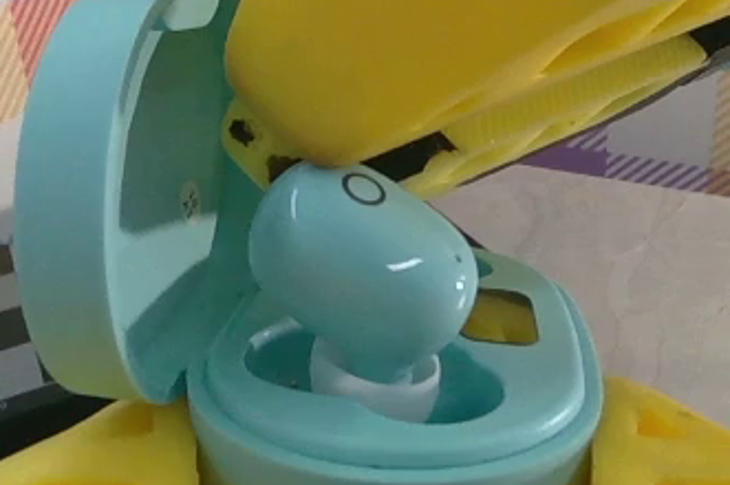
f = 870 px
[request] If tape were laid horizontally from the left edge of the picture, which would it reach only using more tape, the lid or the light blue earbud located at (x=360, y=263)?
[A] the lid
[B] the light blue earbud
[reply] [B] the light blue earbud
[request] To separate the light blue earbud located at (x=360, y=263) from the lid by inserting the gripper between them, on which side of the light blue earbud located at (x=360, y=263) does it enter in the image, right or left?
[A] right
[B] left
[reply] [B] left
